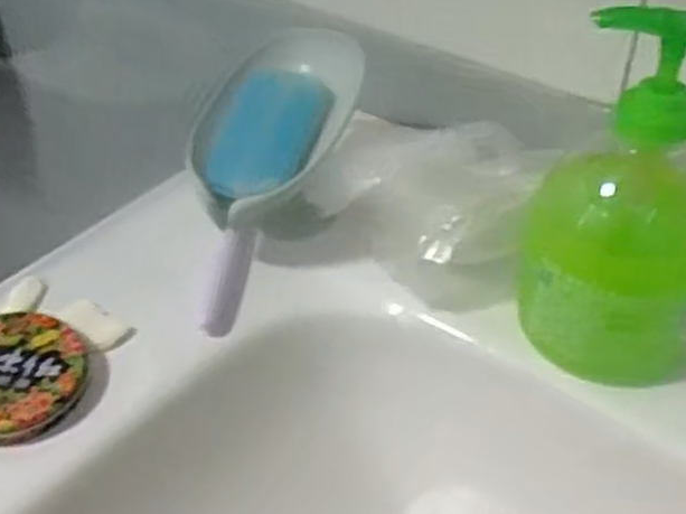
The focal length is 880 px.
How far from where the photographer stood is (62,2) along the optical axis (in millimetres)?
908

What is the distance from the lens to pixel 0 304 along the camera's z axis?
44.1 cm

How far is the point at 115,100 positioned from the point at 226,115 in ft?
1.90

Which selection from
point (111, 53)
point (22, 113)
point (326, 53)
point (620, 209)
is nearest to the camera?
point (620, 209)

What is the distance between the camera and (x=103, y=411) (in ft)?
1.33

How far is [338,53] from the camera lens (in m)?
0.47

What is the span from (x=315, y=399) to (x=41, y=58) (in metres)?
0.58

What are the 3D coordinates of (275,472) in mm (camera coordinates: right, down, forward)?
(-34, 110, 445)

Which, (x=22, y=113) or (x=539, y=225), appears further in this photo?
(x=22, y=113)

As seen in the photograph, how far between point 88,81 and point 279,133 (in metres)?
0.57

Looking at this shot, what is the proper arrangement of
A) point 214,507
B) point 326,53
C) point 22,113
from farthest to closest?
point 22,113 > point 326,53 > point 214,507

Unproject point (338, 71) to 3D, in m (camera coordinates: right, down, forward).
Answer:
(-0.002, -0.099, 0.467)

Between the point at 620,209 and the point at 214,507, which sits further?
the point at 214,507

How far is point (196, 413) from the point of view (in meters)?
0.42

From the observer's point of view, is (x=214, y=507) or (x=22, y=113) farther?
(x=22, y=113)

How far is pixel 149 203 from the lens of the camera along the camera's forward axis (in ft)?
1.68

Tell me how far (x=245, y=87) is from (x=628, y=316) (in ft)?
0.75

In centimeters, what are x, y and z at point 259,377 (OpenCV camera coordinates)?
(-4.3, 6.1, 44.2)

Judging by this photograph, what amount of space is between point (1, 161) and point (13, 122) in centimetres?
6.7

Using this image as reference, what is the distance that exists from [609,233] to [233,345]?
18.6 centimetres

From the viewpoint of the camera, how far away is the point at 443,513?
0.46 meters

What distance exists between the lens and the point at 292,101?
1.530 ft

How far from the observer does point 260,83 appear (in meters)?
0.47
